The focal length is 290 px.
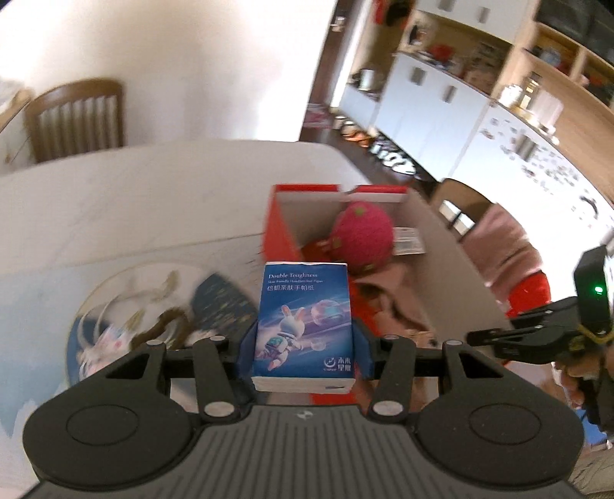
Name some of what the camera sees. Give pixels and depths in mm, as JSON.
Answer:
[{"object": "patterned face mask", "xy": [111, 338], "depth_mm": 258}, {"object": "red cardboard box", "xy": [280, 238], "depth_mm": 299}, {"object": "blue tissue pack", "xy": [303, 323], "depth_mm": 132}, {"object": "table", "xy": [192, 198], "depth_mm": 437}, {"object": "brown scrunchie", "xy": [169, 319], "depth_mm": 278}, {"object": "round blue mat", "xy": [215, 303], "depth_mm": 327}]

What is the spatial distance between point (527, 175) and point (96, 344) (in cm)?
204.0

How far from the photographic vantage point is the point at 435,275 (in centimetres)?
36.5

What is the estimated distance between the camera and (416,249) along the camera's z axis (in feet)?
1.235

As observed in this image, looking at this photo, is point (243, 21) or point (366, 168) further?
point (366, 168)

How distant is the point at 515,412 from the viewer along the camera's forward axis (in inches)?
1.83

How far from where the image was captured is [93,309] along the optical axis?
0.273 m

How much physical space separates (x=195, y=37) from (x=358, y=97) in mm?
2124

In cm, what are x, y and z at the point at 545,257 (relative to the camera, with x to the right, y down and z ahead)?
(149.3, 0.9, 131.2)

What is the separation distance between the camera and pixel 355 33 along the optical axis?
2.217 meters

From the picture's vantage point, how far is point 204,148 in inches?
21.32

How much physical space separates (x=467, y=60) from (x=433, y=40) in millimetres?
438

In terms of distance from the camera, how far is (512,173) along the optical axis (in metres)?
1.428

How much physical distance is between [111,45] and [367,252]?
1.188 m

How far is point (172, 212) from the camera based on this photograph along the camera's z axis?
15.99 inches

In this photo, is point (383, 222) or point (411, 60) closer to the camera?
point (383, 222)

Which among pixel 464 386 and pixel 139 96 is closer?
pixel 464 386

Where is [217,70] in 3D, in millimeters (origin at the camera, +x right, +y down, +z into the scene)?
(-361, -778, 987)
